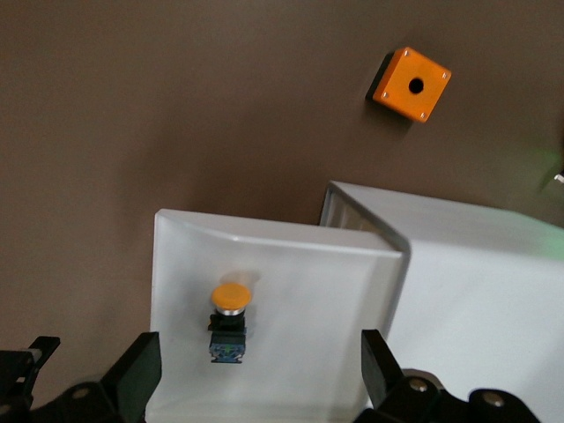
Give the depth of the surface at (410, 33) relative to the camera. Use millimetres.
501 mm

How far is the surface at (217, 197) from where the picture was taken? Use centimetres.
55.0 cm

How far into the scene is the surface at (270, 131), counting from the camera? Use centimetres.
52.5 cm

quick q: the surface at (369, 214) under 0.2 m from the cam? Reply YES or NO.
NO

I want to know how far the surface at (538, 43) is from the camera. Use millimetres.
528 mm

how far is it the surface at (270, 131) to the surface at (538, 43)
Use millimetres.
442 mm

